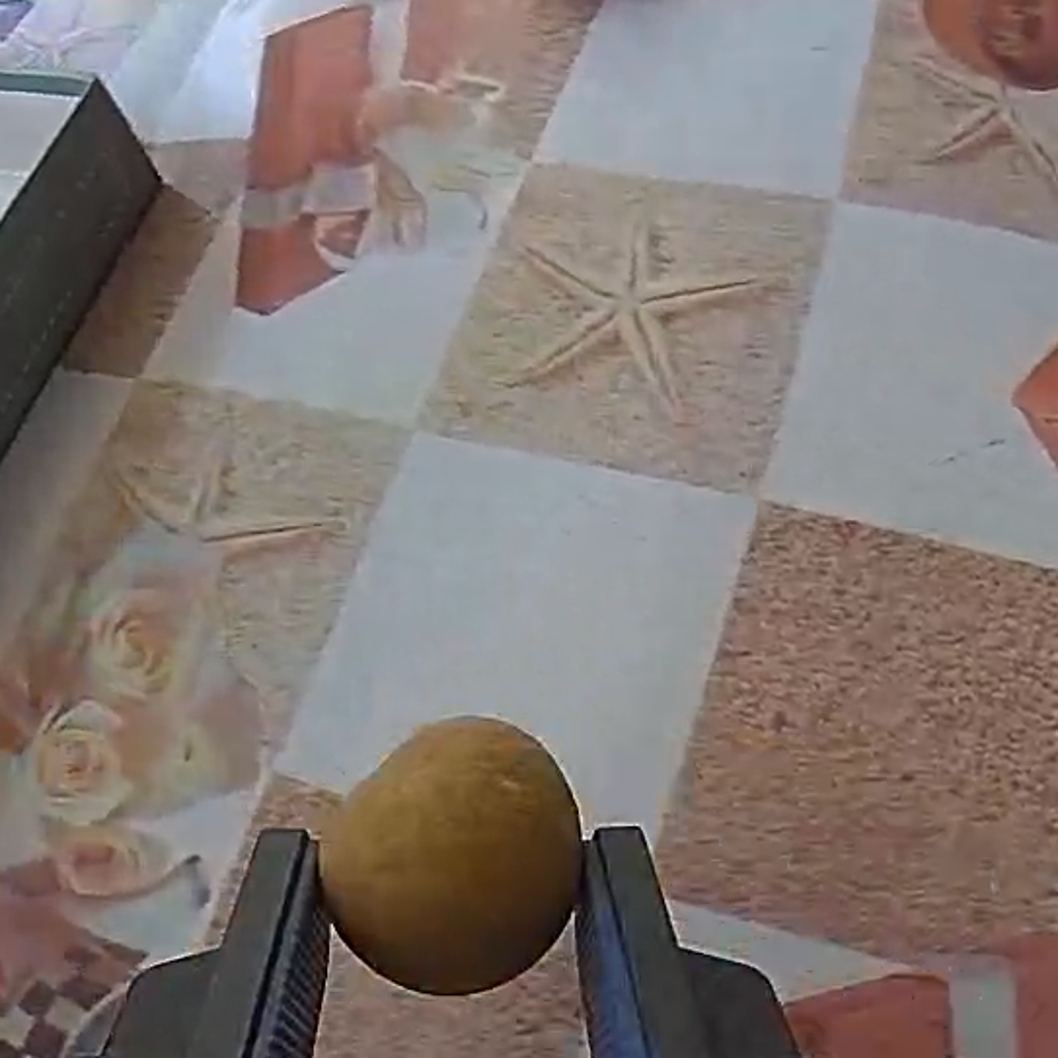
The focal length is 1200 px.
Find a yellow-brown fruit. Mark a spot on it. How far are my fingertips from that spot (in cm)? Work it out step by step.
Where the fingertips would meet: pixel (461, 886), depth ≈ 12.9 cm
Yellow-brown fruit: pixel (449, 854), depth ≈ 10.7 cm
Ahead = object depth - fingertip depth = 10.7 - 12.9 = -2.2 cm
Right of the fingertips ≈ -0.1 cm
Down from the fingertips ≈ -0.9 cm
Total distance = √(ahead² + right² + down²) = √((-2.2)² + (-0.1)² + (-0.9)²) = 2.4 cm
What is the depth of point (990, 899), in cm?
15.4
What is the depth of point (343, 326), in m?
0.23
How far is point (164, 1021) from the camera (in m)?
0.09
